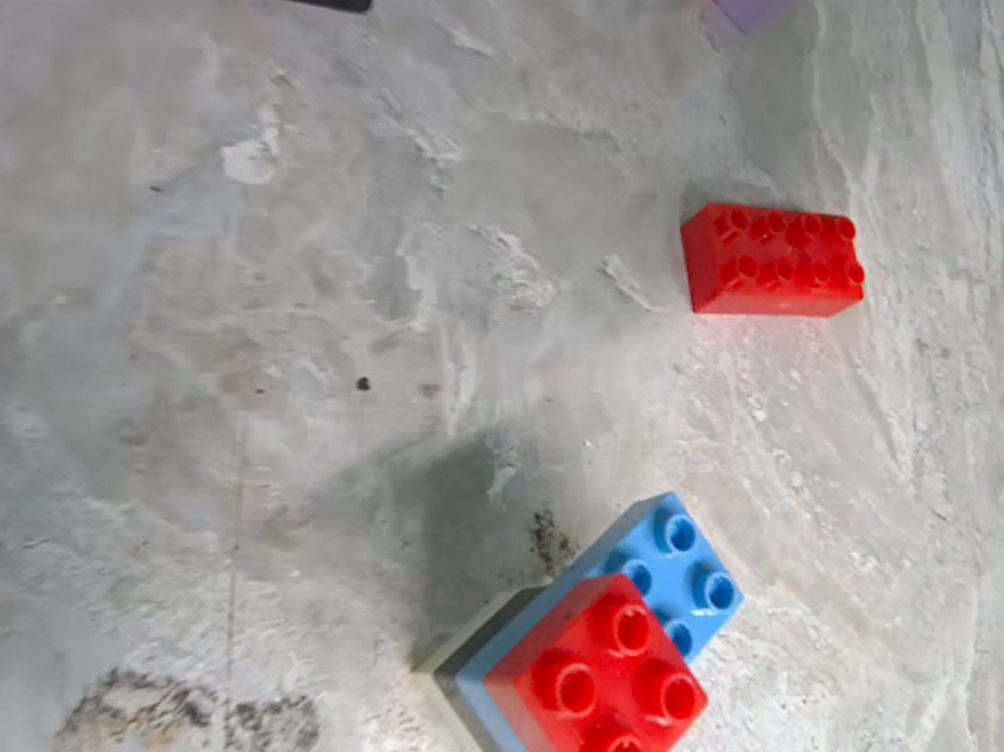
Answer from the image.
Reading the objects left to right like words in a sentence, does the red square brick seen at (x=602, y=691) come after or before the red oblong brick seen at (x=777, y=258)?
before
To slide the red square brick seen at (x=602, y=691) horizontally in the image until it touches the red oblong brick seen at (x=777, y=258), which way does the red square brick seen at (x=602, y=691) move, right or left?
right
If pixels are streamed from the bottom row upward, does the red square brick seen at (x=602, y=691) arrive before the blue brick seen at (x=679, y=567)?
yes
